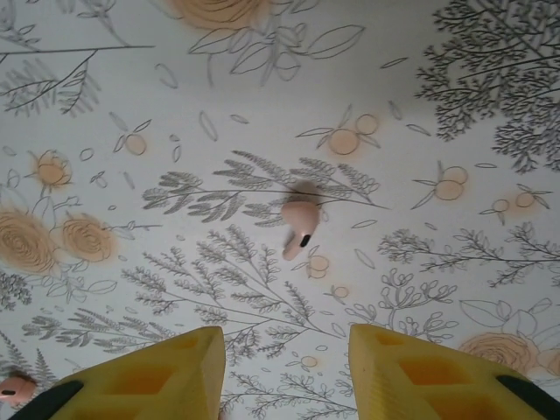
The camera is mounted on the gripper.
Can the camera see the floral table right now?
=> Yes
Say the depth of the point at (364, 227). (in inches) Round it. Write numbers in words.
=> Six inches
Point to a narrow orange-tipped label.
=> Not in view
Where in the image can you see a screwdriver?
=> Not found
